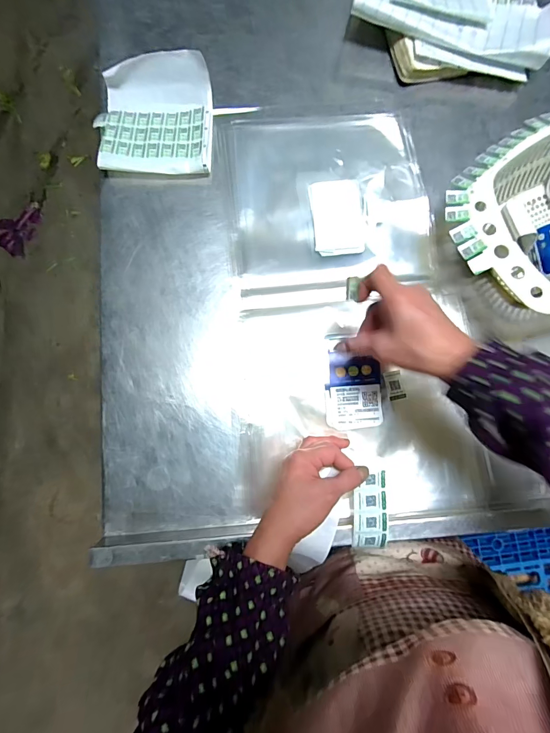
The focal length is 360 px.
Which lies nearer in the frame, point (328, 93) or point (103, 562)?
point (103, 562)

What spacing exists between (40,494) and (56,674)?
1.681ft

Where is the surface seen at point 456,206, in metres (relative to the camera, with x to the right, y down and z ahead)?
(0.206, -0.181, 0.407)

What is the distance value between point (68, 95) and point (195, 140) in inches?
58.27

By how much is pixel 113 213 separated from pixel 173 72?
0.212m

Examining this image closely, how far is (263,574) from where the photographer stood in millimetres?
315

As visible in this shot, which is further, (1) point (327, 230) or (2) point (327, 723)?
(1) point (327, 230)

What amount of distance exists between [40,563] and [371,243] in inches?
55.51

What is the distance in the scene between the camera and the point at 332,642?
13.70 inches

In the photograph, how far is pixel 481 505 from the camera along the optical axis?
0.421m

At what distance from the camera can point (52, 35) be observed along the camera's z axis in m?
1.518

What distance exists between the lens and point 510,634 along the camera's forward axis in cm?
23.8

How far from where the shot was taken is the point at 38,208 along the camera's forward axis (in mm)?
1301

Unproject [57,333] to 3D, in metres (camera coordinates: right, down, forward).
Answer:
(-0.756, -0.114, 1.249)

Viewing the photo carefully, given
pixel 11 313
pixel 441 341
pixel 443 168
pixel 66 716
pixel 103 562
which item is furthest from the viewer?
pixel 11 313

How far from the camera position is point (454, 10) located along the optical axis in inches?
19.71

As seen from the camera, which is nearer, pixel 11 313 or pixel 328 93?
pixel 328 93

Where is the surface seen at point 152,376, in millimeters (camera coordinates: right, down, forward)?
(-157, 13, 462)

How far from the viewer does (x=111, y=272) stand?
1.584 ft

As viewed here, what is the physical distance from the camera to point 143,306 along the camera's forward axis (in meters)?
0.473

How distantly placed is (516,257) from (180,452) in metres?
0.447

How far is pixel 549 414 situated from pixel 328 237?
0.321 meters

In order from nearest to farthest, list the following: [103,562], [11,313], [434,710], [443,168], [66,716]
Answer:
[434,710] → [103,562] → [443,168] → [66,716] → [11,313]
